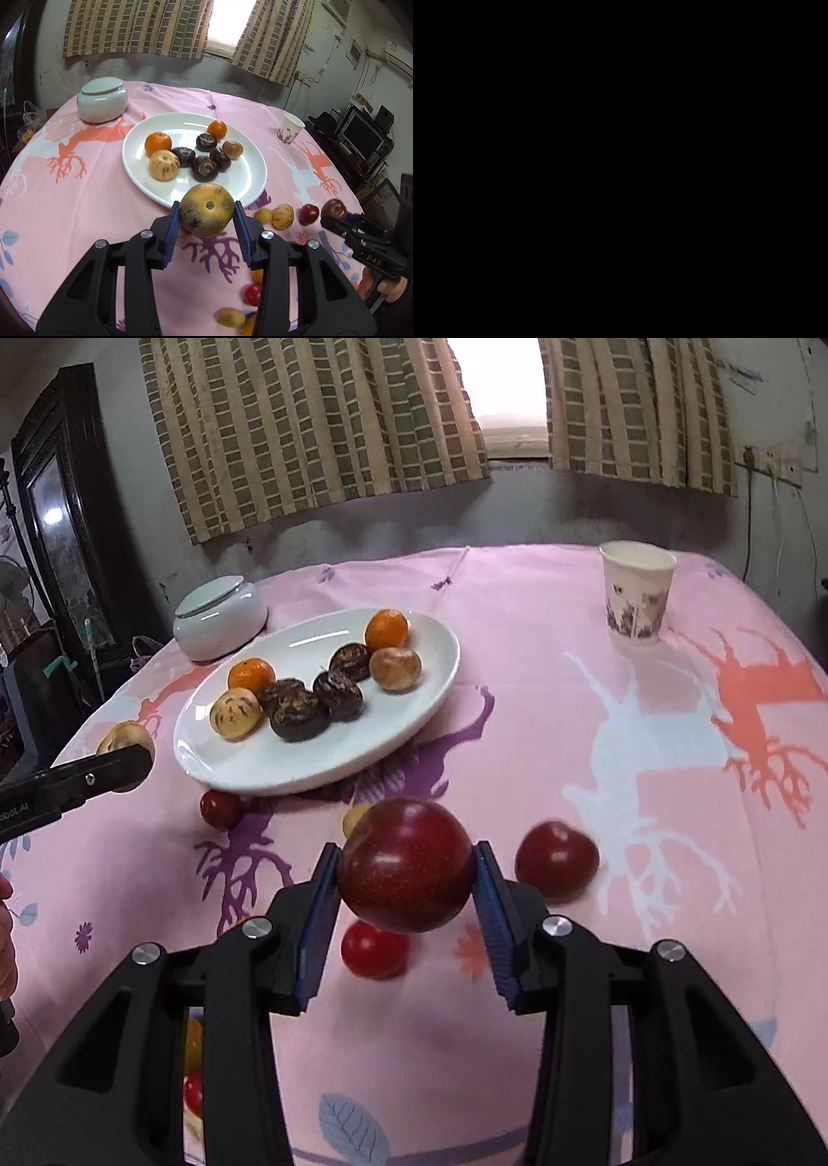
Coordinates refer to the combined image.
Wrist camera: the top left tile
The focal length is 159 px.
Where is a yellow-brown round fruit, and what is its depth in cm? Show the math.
Location: (207, 209)
Opposite edges: (180, 210), (234, 211)
Size in pixels = √((234 - 180)² + (211 - 210)²) = 54 px
Real size ≈ 3.7 cm
Depth = focal length · real size / size in pixels = 159 · 3.7 / 54 = 10.9 cm
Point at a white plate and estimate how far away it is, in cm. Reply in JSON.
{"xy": [242, 181], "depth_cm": 27.6}
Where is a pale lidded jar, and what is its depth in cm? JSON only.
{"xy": [102, 99], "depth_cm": 26.7}
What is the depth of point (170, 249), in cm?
7.7
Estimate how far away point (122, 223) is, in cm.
17.2
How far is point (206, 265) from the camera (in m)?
0.165
